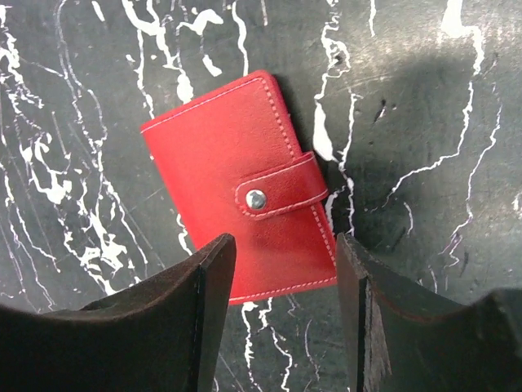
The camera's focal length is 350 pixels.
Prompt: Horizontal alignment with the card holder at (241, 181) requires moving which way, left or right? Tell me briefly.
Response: To reach the card holder at (241, 181), the hand has to go left.

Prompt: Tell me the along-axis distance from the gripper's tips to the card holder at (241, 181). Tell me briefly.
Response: To be level with the card holder at (241, 181), the gripper must still advance 3.0 centimetres.

